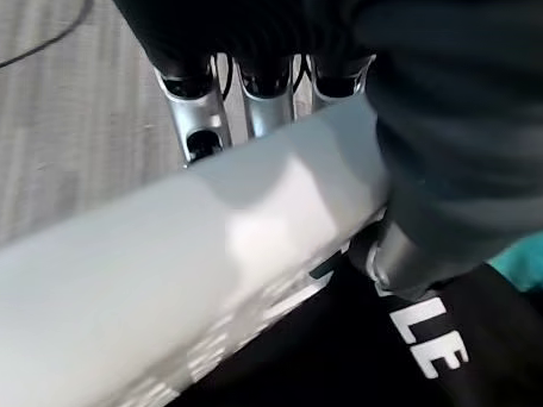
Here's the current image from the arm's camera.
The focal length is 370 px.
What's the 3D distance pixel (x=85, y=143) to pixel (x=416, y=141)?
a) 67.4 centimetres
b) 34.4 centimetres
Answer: a)
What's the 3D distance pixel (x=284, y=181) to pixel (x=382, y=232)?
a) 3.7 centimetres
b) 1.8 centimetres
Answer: a)
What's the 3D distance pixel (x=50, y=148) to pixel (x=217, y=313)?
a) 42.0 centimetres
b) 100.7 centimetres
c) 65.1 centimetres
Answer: c)
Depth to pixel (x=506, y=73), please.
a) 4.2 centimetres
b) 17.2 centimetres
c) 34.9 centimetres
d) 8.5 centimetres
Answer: a)
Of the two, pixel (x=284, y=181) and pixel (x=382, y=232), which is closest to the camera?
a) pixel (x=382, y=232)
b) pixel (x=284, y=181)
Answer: b)
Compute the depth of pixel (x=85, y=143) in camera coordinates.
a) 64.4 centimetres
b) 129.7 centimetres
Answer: a)
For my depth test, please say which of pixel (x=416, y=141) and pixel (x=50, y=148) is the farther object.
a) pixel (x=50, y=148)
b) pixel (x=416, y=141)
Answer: a)
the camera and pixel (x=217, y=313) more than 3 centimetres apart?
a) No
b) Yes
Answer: b)
